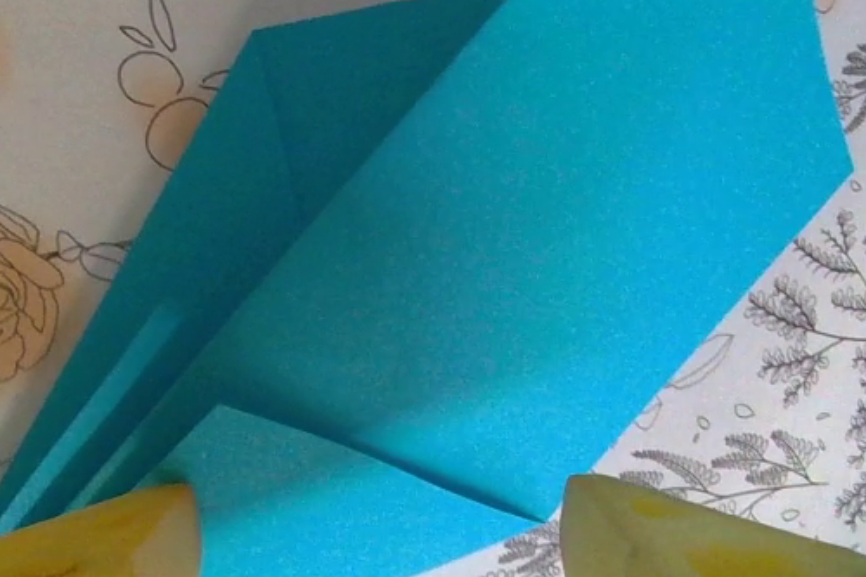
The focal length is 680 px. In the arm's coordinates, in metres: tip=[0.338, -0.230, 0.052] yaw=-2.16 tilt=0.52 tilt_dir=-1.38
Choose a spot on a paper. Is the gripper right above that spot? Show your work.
Paper: at (428, 330)
Going straight down, the gripper lands at: (345, 475)
Offset right in the image: about 0.012 m
Offset up in the image: about 0.024 m
Image right, in the arm's axes = (cos(yaw), sin(yaw)) = (cos(-2.16), sin(-2.16)) = (-0.556, -0.831)
Image up, in the arm's axes = (-sin(yaw), cos(yaw)) = (0.831, -0.556)
Move = offset right * image right + offset up * image up = 0.012 * (-0.556, -0.831) + 0.024 * (0.831, -0.556) = (0.013, -0.023) m
Goal = tip + move = (0.338, -0.230) + (0.013, -0.023) = (0.351, -0.253) m
Length of the move = sqrt(0.013^2 + (-0.023)^2) = 0.026 m
Lined up (within 0.02 m)? 0.026 >= 0.02, so no
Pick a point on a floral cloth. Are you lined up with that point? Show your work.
Floral cloth: at (33, 18)
Going straight down, the gripper lands at: (345, 475)
Offset right in the image: about -0.042 m
Offset up in the image: about 0.072 m
Image right, in the arm's axes = (cos(yaw), sin(yaw)) = (cos(-2.16), sin(-2.16)) = (-0.556, -0.831)
Image up, in the arm's axes = (-sin(yaw), cos(yaw)) = (0.831, -0.556)
Move = offset right * image right + offset up * image up = -0.042 * (-0.556, -0.831) + 0.072 * (0.831, -0.556) = (0.083, -0.005) m
Goal = tip + move = (0.338, -0.230) + (0.083, -0.005) = (0.421, -0.235) m
Length of the move = sqrt(0.083^2 + (-0.005)^2) = 0.083 m
Lined up (within 0.02 m)? 0.083 >= 0.02, so no
